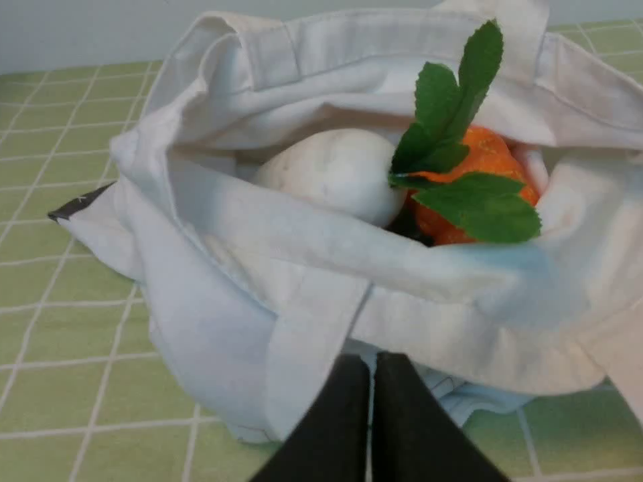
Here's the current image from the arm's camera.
Between the surface at column 474, row 139 and the surface at column 274, row 234, which is further from where the shot was taken?
Answer: the surface at column 474, row 139
Between the surface at column 13, row 312 and the surface at column 607, row 106, which is further from where the shot was taken?
Answer: the surface at column 13, row 312
Between the surface at column 585, row 404 and the surface at column 469, row 318, which is further from where the shot was taken?
Answer: the surface at column 585, row 404
